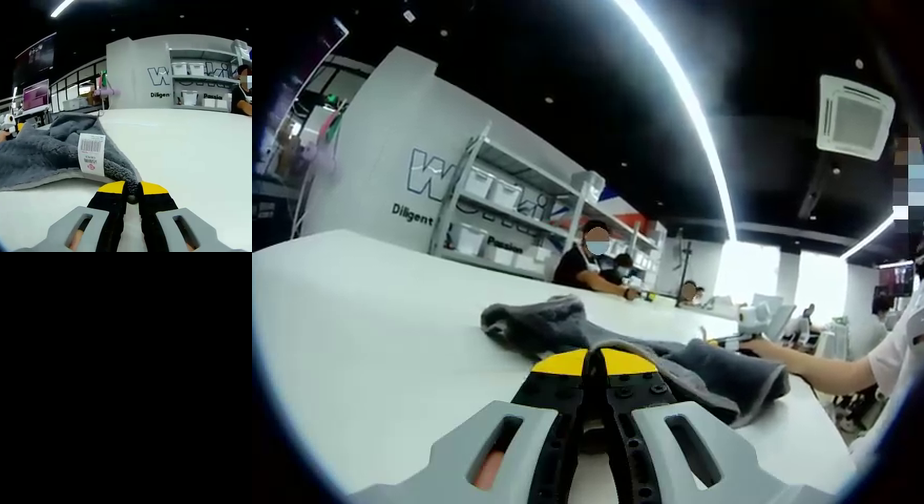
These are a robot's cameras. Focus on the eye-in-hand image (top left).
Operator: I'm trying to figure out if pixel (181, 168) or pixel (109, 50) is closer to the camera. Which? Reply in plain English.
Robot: Between pixel (181, 168) and pixel (109, 50), the one that comes first in depth is pixel (181, 168).
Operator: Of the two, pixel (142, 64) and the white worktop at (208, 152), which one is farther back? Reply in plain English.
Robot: Ranking pixel (142, 64) and the white worktop at (208, 152) by depth, the farther comes out as pixel (142, 64).
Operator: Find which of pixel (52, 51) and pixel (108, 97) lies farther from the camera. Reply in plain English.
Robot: Of pixel (52, 51) and pixel (108, 97), the camera is farther from pixel (108, 97).
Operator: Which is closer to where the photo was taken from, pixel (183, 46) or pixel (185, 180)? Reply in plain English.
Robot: Of pixel (183, 46) and pixel (185, 180), the camera is closer to pixel (185, 180).
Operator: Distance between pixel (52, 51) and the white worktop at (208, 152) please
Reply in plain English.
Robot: The white worktop at (208, 152) lies at a distance from pixel (52, 51) of about 1.06m.
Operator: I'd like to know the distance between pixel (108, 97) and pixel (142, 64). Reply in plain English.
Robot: The direct distance between pixel (108, 97) and pixel (142, 64) works out to 1.27m.
